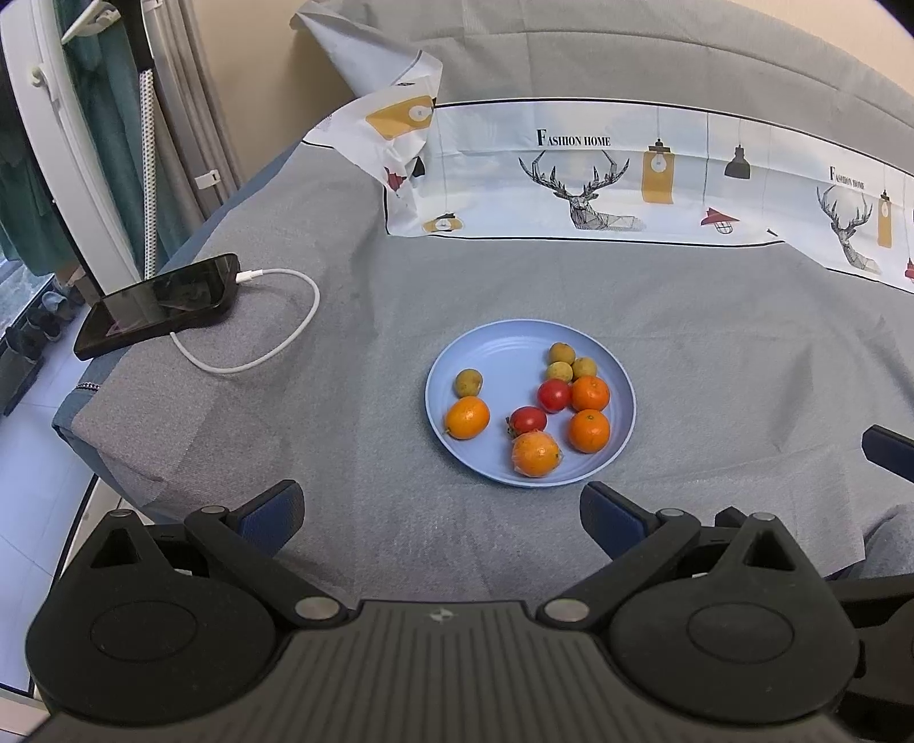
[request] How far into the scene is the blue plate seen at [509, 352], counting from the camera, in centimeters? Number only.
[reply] 43
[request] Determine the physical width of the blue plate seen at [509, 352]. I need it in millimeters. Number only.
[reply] 192
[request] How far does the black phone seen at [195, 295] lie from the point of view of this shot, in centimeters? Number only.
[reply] 28
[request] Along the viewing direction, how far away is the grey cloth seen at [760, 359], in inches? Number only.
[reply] 16
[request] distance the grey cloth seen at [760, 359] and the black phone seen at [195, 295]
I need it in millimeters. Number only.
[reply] 578
